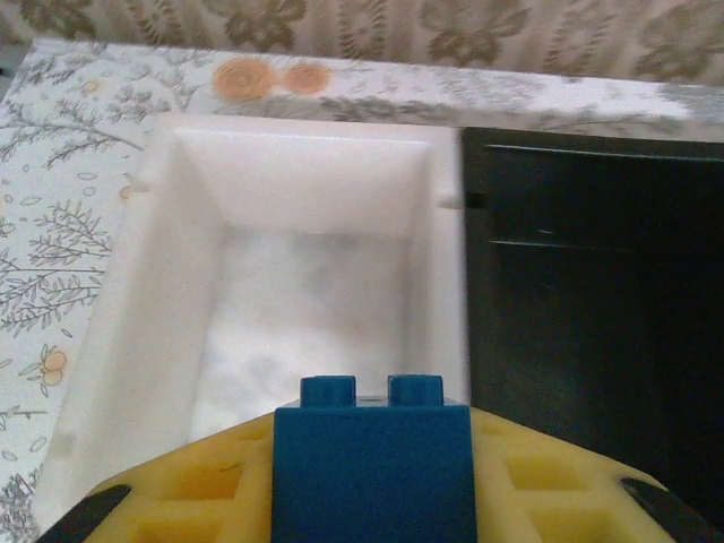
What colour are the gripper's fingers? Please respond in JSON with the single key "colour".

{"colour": "yellow"}

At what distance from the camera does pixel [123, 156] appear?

26.1 cm.

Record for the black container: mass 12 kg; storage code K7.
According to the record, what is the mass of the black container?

12 kg

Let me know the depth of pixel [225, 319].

22.0 cm.

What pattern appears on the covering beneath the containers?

The covering is printed with leafy branches and round orange fruit-like motifs.

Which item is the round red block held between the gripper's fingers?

The held block is blue and angular, not red and round.

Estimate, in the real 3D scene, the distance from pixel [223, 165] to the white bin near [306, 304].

7.8 cm.

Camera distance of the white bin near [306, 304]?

22.4 cm.

